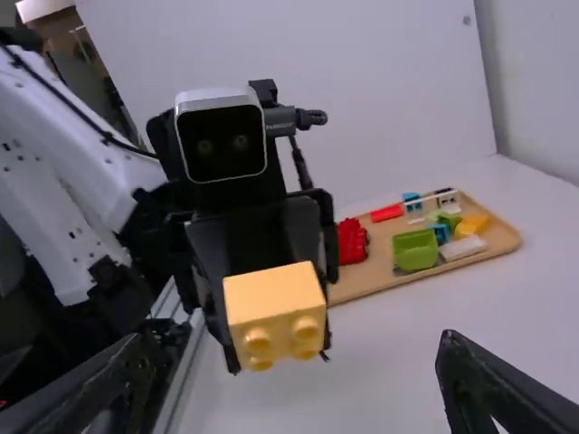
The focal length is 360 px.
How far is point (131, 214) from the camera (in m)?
0.297
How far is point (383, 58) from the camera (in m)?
0.759
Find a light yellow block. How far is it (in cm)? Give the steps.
Position in the image: (274, 305)
Endpoints: (229, 326), (326, 307)
Span in pixels = √((326 - 229)² + (326 - 307)²) = 99 px
Actual span ≈ 3.2 cm
Distance = focal length · actual span / span in pixels = 360 · 3.2 / 99 = 11.6 cm
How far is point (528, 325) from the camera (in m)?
0.389
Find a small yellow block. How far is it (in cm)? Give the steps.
Position in the image: (475, 223)
Endpoints: (455, 230), (489, 220)
Span in pixels = √((489 - 455)² + (230 - 220)²) = 35 px
Actual span ≈ 5.8 cm
Distance = focal length · actual span / span in pixels = 360 · 5.8 / 35 = 59.7 cm
